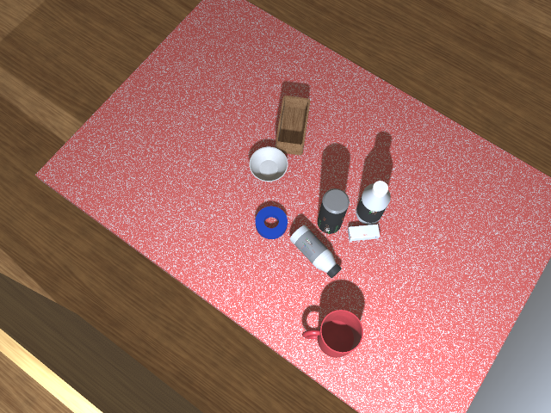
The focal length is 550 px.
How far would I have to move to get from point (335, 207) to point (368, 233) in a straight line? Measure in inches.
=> 6
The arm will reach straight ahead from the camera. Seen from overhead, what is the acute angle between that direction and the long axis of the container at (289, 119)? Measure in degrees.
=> 7
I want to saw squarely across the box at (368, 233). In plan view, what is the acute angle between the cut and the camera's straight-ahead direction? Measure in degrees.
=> 6
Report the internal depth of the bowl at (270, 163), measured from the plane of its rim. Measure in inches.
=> 1
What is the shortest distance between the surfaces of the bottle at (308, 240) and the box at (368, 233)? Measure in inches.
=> 2
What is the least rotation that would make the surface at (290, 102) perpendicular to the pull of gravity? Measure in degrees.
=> 89
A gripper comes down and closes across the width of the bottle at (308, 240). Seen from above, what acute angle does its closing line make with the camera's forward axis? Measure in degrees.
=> 48
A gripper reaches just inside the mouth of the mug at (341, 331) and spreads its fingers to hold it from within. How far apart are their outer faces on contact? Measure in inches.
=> 3
